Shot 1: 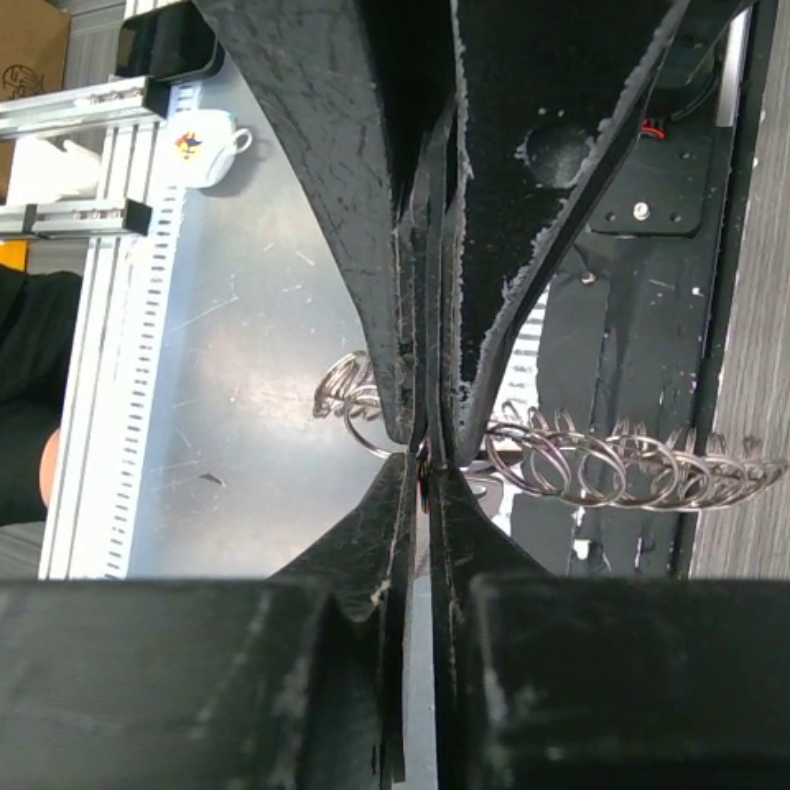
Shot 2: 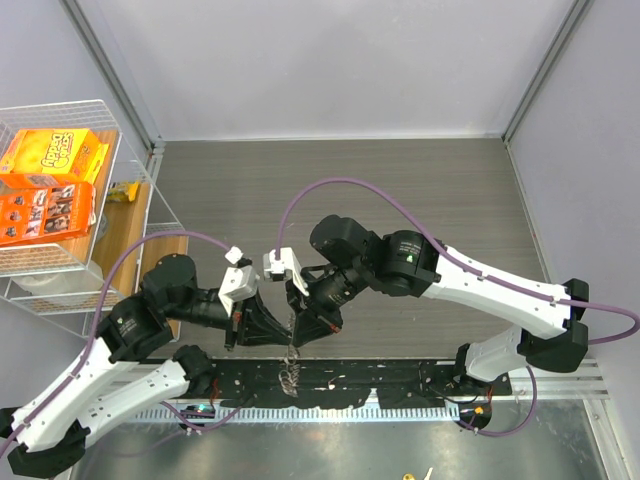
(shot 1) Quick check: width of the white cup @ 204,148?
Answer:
7.1cm.
